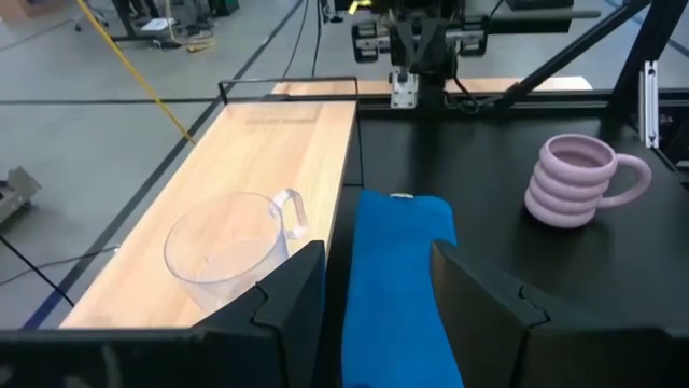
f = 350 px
Would nudging the camera leftward bring the lilac mug closer to the middle of the view? no
Pulled directly away from the camera, would the cup lead the way ahead of the handle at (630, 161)? no
If I tell you to grab whichever is farther left in the image, which do you take, the cup or the handle? the cup
Reading the scene left to right like a line of text, which comes first, the cup or the lilac mug? the cup
If you cut the photo in half but wanted to keep the handle, which half would you keep, left or right? right
With a gradient filter shading the lower part of the frame, which of the cup or the lilac mug receives heavier shading? the cup
